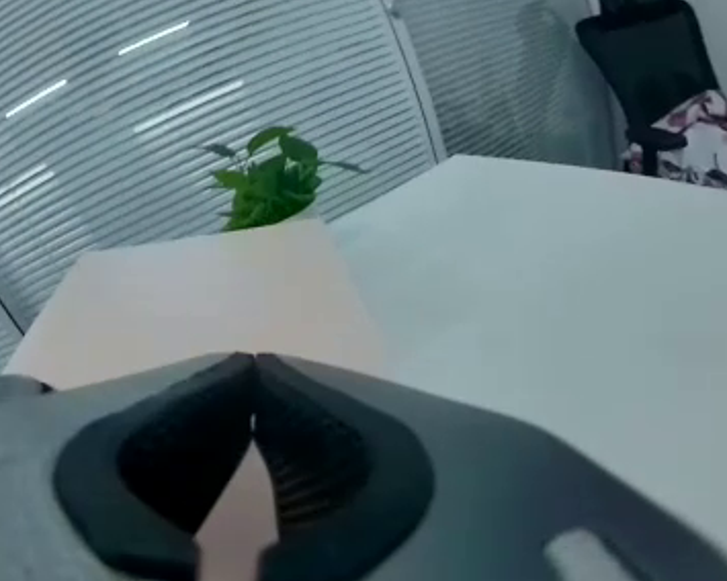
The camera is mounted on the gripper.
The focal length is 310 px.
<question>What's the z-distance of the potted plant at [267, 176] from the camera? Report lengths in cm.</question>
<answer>Approximately 32.9 cm.</answer>
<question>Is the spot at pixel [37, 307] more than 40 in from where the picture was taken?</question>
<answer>No.</answer>
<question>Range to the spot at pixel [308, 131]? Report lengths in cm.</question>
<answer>Approximately 58.4 cm.</answer>
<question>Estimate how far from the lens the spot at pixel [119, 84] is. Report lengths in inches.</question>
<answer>Approximately 14.2 in.</answer>
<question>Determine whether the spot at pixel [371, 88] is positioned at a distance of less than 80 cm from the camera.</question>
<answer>Yes.</answer>
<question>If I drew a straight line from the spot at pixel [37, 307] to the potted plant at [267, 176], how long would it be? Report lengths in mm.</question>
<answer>Approximately 657 mm.</answer>
